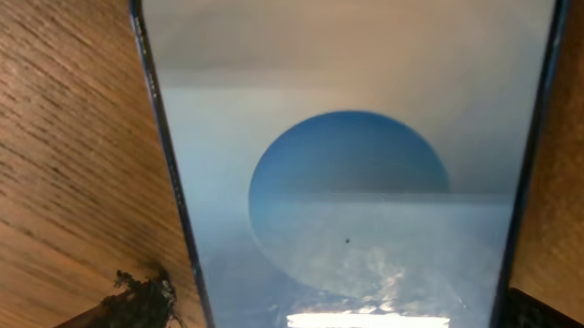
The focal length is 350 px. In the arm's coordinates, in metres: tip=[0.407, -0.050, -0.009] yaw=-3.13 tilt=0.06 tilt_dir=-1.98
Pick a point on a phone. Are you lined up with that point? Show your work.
Phone: at (349, 98)
Where the gripper would land: (333, 303)
Gap right in the picture ≈ 0.003 m
Gap up in the picture ≈ 0.056 m
Picture right, in the arm's axes = (cos(yaw), sin(yaw)) = (cos(-3.13), sin(-3.13)) = (-1.000, -0.012)
Picture up, in the arm's axes = (-sin(yaw), cos(yaw)) = (0.012, -1.000)
Move = gap right × picture right + gap up × picture up = 0.003 × (-1.000, -0.012) + 0.056 × (0.012, -1.000) = (-0.002, -0.056) m
Goal = tip + move = (0.407, -0.050) + (-0.002, -0.056) = (0.405, -0.106) m
Distance to move = √((-0.002)² + (-0.056)²) = 0.056 m
Lined up (within 0.02 m)? 0.056 ≥ 0.02, so no
